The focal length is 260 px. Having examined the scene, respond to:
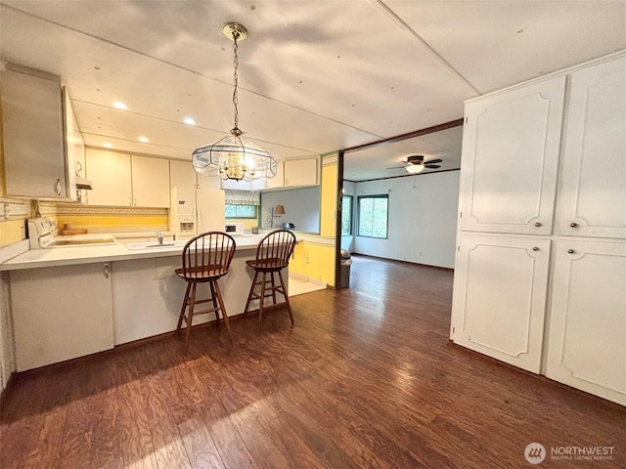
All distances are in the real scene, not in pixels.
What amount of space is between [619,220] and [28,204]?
4.68 metres

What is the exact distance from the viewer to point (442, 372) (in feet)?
6.66

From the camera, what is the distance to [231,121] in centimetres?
297

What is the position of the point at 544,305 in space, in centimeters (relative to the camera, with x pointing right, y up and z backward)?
(175, -54, -193)

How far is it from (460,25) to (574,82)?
41.9 inches

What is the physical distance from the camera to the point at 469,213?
2322 mm

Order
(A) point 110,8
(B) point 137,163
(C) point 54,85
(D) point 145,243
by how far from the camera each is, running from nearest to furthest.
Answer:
(A) point 110,8 → (C) point 54,85 → (D) point 145,243 → (B) point 137,163

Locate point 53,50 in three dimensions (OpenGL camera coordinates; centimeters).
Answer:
(-172, 122, -169)

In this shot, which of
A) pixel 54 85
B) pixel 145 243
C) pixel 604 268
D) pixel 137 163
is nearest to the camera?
pixel 604 268

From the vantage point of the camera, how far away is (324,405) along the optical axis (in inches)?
64.8

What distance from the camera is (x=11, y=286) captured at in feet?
5.94

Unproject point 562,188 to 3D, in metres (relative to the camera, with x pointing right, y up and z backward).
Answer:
(1.80, 0.34, -1.84)

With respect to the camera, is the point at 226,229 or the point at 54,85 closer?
the point at 54,85

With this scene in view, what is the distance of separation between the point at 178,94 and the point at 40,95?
3.15 ft

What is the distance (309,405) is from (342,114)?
2.62 metres

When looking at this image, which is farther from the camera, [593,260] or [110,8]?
[593,260]

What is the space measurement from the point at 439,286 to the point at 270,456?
13.5 ft

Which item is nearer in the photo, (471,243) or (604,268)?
(604,268)

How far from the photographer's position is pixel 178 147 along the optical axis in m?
4.03

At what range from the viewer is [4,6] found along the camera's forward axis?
1.32 m

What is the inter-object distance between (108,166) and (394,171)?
18.9ft

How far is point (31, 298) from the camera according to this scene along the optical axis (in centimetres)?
188

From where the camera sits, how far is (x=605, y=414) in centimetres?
162
